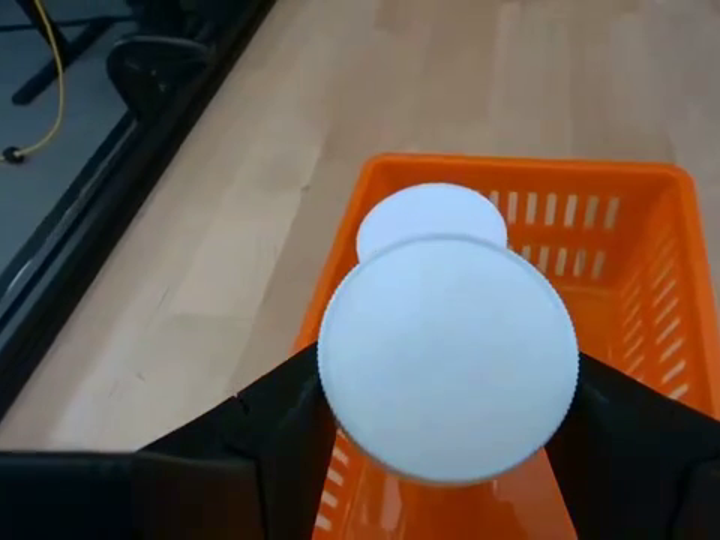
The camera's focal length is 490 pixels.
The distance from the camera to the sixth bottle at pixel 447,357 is 4 in.
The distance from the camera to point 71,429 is 8 in.
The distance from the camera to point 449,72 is 12 in.
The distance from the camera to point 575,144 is 10 in.
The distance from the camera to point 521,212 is 7 in.
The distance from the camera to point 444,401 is 3 in.
